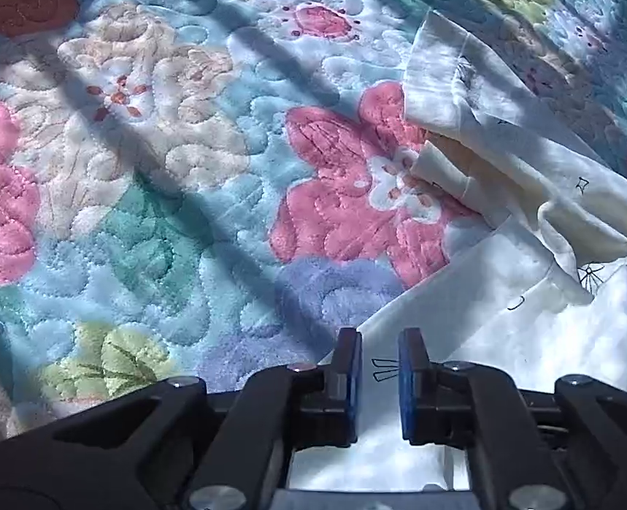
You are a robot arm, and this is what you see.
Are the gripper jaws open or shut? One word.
Open
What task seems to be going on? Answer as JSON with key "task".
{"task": "manipulating a white cloth on a quilt"}
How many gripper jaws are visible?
Two jaws
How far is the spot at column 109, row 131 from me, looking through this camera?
about 285 millimeters
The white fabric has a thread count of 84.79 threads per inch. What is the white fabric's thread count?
84.79 threads per inch
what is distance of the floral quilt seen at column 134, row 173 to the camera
about 278 millimeters
